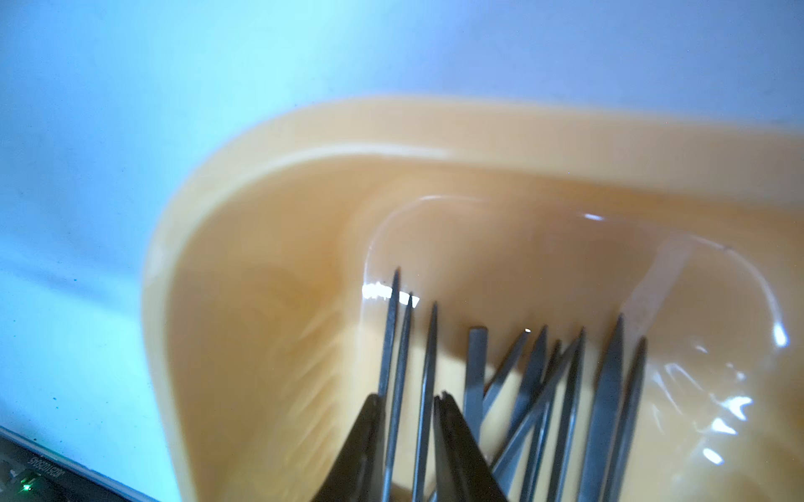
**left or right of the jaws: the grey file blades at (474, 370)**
The grey file blades at (474, 370) are positioned to the gripper's right.

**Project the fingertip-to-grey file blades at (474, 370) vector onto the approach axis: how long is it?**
Along the tool axis, the grey file blades at (474, 370) sit beyond the tool tip by 14 mm.

